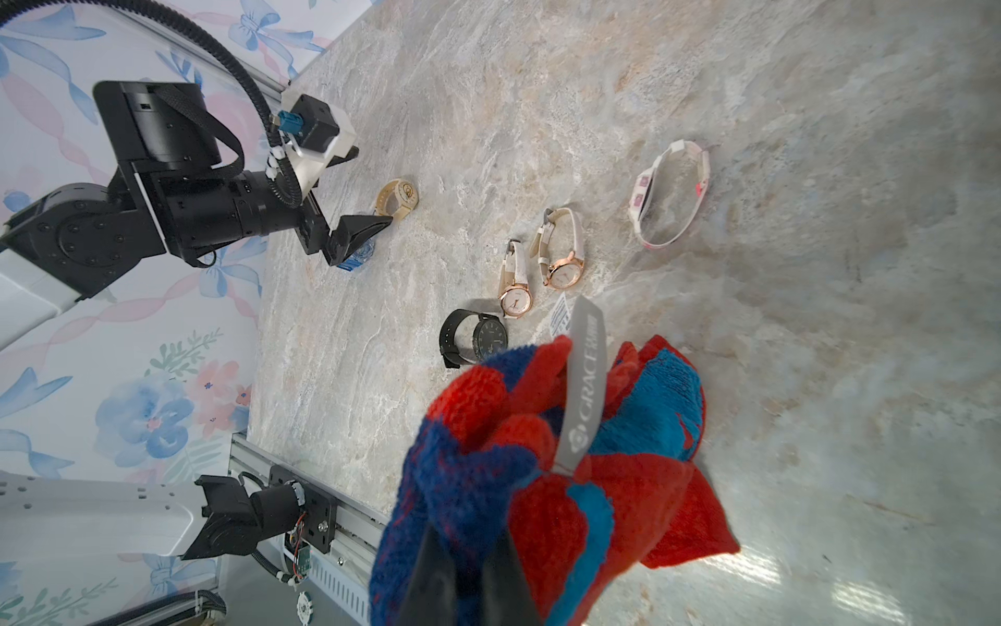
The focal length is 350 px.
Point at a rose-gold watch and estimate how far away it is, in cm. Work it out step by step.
Pixel: (561, 272)
Opposite edges: (553, 210), (559, 289)
Span in pixels = sqrt((559 - 553)^2 + (289 - 210)^2) = 79 px
Actual span: about 7.0 cm
Distance from the camera = focal length * actual span / span in pixels = 350 * 7.0 / 79 = 31.0 cm
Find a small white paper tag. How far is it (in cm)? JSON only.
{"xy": [558, 309], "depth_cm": 31.6}
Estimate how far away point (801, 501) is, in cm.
20.9
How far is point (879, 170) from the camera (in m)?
0.201
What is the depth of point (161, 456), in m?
0.656
